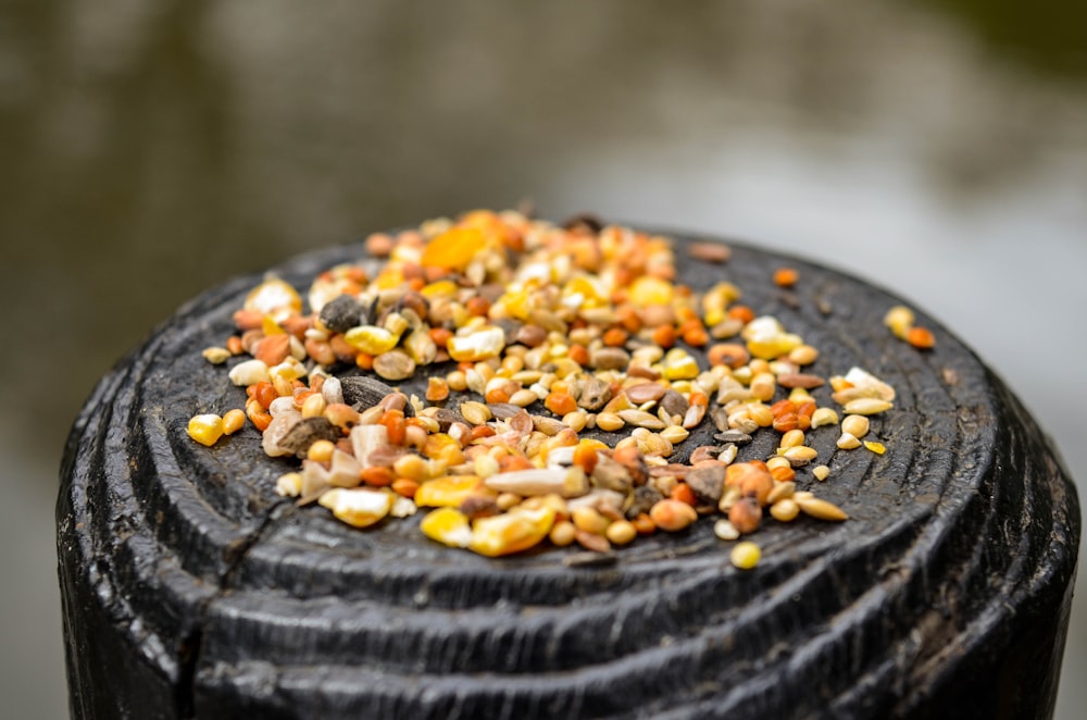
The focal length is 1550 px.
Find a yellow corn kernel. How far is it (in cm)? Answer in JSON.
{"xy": [511, 531], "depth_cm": 15.7}
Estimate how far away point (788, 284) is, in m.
0.222
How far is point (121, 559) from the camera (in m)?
0.165
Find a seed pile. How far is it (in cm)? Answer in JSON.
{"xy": [536, 390], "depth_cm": 18.8}
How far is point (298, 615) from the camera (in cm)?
15.3
